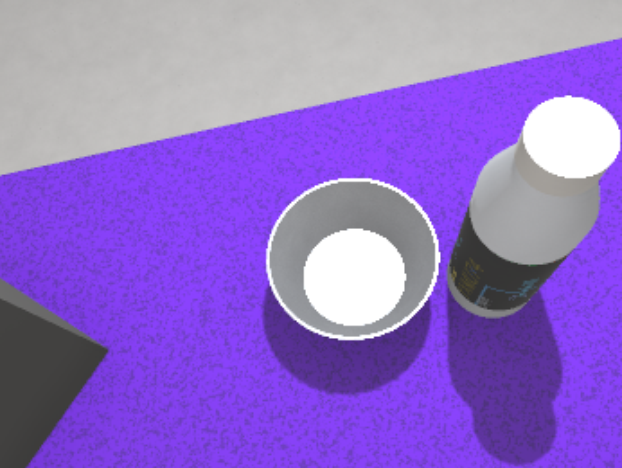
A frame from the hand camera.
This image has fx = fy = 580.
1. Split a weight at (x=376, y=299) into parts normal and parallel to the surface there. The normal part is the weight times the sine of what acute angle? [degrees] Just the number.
90
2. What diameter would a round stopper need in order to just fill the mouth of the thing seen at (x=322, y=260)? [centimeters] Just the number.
8.3
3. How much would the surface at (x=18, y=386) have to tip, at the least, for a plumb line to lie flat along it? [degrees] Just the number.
0
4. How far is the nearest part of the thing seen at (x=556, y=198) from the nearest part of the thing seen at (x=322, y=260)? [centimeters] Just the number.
0.8
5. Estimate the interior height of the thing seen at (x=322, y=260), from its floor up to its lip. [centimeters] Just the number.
3.2
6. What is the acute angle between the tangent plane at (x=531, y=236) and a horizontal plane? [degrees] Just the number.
69
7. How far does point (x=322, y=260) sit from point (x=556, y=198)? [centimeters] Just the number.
14.8
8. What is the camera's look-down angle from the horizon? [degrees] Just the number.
66
